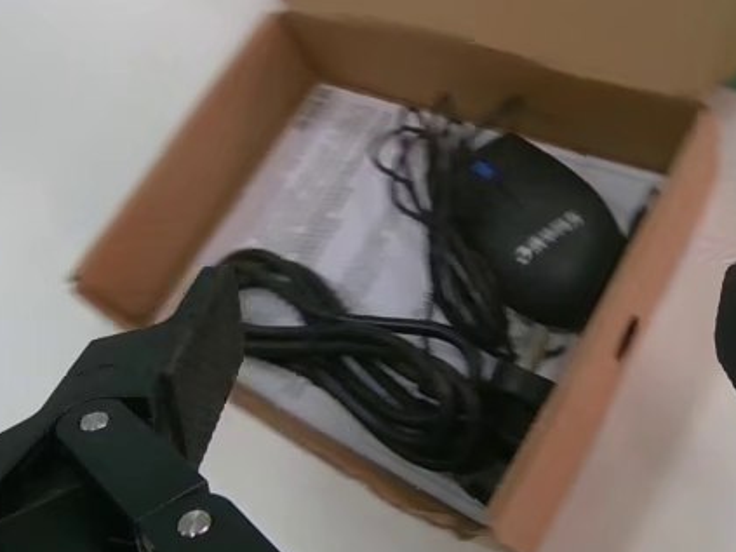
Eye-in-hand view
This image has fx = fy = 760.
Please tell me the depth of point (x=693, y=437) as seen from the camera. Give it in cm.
about 27.0cm
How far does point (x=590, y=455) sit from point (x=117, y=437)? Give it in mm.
about 223mm
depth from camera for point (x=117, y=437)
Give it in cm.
about 9.9cm
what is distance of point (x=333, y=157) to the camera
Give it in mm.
about 391mm
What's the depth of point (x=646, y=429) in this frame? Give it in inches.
about 11.0in
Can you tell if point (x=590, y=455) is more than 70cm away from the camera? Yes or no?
no
